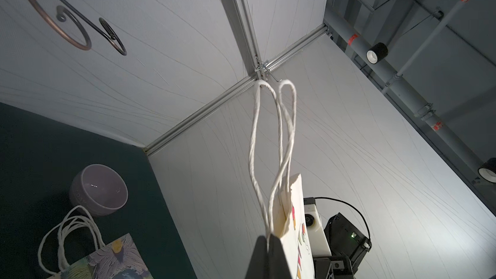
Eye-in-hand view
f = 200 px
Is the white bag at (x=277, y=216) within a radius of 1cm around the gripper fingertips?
No.
